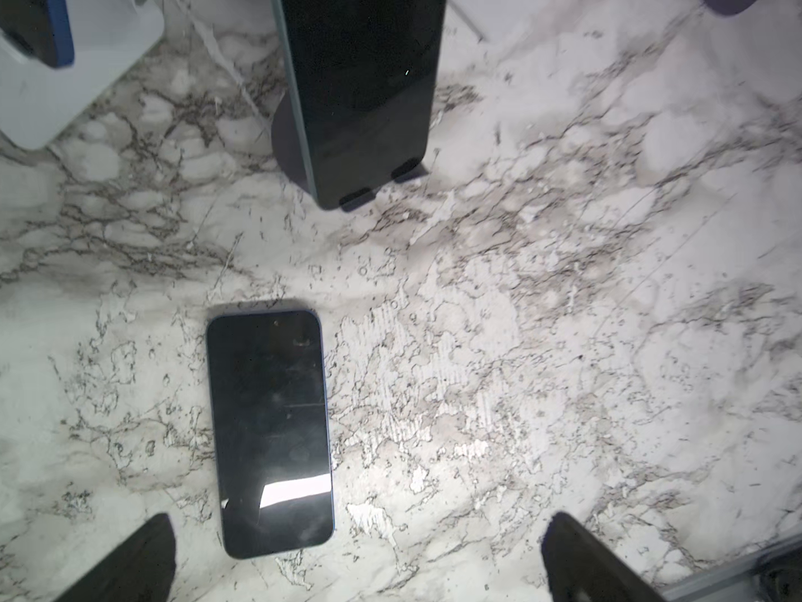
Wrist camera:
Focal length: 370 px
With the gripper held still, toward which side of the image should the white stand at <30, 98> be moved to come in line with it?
right
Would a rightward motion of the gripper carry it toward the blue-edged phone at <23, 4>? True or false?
false
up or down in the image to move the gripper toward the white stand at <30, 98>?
up
